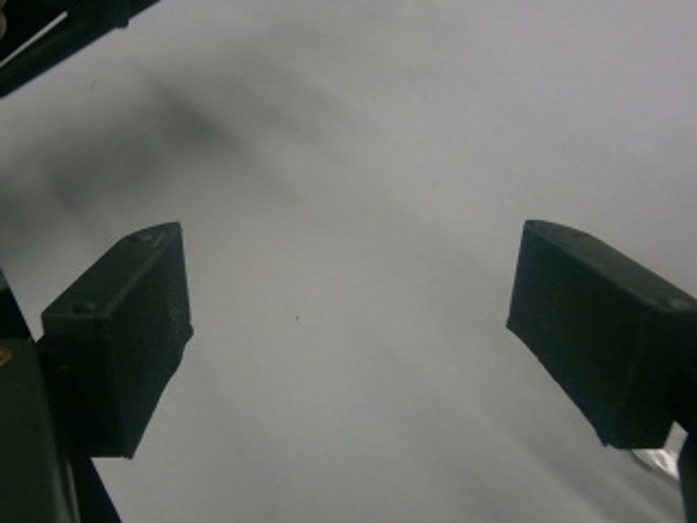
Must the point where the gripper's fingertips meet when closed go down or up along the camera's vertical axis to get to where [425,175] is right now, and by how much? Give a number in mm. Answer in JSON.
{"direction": "up", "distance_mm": 48}

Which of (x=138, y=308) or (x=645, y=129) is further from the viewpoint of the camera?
(x=645, y=129)

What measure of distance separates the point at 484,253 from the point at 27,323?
25.7 centimetres

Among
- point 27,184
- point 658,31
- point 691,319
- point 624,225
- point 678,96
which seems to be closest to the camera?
point 691,319

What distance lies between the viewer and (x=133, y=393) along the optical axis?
0.244 ft

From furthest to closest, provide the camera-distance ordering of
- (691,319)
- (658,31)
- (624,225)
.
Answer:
(658,31) → (624,225) → (691,319)

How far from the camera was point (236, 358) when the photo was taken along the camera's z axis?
215 mm

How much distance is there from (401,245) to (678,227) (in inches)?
4.19

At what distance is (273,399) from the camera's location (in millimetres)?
200

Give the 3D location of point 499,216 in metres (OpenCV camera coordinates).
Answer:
(0.066, -0.020, 0.212)

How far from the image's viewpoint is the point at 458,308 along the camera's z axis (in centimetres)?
19.7

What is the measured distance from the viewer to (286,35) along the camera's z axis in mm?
326

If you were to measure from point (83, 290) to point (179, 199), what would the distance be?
0.713ft

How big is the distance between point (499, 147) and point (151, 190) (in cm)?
20.4

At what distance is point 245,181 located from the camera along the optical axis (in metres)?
0.27

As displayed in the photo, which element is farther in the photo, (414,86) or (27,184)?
(27,184)

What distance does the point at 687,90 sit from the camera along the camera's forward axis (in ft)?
0.71

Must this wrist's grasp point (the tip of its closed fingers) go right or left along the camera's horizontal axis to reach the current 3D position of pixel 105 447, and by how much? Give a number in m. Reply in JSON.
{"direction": "left", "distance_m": 0.039}

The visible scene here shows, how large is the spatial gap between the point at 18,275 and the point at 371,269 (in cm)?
23.2

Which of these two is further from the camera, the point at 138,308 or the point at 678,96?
the point at 678,96

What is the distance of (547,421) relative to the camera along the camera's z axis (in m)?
0.17

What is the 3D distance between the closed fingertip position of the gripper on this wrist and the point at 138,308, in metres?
0.05

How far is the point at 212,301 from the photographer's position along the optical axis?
0.23 m

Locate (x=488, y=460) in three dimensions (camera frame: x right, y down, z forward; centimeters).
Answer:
(4.8, 6.9, 16.7)

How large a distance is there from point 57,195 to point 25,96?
15.8 cm

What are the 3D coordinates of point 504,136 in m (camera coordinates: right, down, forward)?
(0.074, -0.060, 0.232)

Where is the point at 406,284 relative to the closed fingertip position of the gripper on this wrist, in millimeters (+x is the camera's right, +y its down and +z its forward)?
(23, 4, 96)
